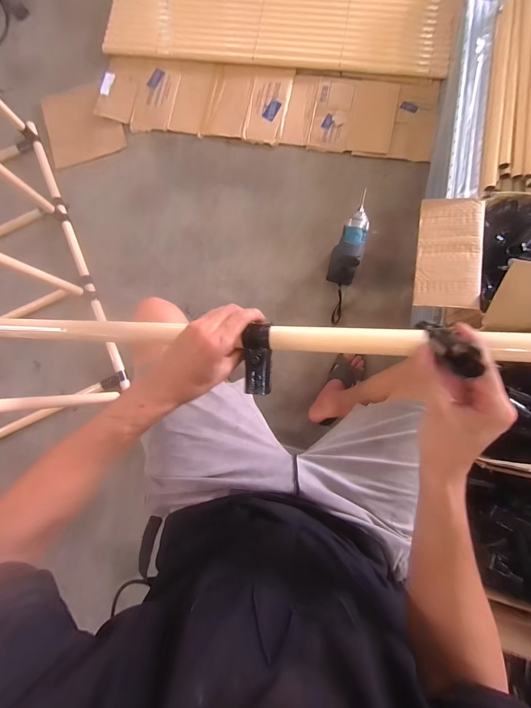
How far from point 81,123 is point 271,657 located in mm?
1476

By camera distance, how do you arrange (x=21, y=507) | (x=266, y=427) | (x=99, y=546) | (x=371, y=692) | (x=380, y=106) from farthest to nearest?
(x=380, y=106) → (x=99, y=546) → (x=266, y=427) → (x=21, y=507) → (x=371, y=692)

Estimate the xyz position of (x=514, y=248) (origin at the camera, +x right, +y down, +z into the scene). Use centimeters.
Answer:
(54.7, -23.2, 69.4)

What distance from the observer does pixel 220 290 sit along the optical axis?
1.03m

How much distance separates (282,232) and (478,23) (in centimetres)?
77.9

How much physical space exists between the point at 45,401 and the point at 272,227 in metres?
0.79

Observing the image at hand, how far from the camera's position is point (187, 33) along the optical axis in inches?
44.15

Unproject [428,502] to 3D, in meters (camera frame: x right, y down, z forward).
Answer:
(0.165, 0.150, 0.320)

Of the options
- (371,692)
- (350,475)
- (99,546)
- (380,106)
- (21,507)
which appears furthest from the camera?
(380,106)

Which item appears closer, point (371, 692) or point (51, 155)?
point (371, 692)

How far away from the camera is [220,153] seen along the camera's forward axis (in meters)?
1.08

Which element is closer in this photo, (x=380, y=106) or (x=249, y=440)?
(x=249, y=440)

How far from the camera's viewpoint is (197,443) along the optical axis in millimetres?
486

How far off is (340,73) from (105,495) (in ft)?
5.14

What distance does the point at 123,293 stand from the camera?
1.01 meters

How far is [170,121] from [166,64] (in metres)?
0.23

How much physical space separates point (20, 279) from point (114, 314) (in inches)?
14.15

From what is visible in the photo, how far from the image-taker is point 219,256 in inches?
40.90

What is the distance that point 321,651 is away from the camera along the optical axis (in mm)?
265

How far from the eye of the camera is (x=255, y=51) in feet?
3.55

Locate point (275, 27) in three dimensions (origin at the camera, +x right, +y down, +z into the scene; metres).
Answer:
(0.033, -1.123, 1.086)

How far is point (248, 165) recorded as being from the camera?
1.06 meters

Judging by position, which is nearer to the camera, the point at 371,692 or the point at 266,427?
the point at 371,692
